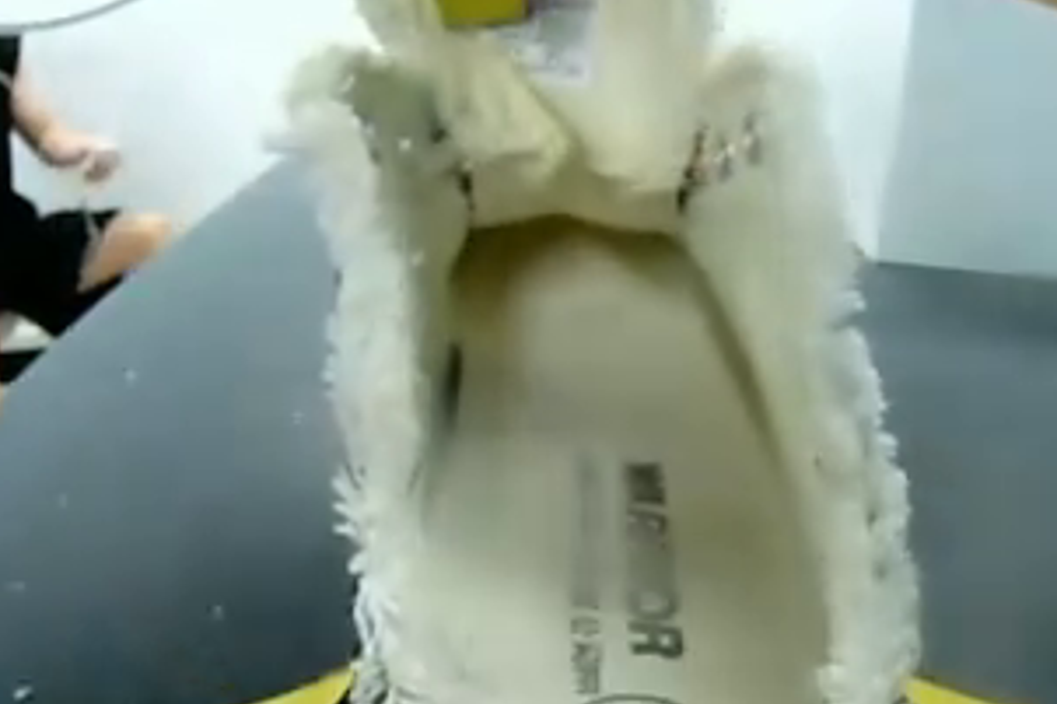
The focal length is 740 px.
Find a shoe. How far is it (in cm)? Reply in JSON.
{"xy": [621, 492], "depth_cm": 13.6}
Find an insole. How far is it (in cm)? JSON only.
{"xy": [621, 597], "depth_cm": 12.1}
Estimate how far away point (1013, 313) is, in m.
0.30
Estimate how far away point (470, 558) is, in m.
0.12
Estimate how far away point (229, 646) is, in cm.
12.8
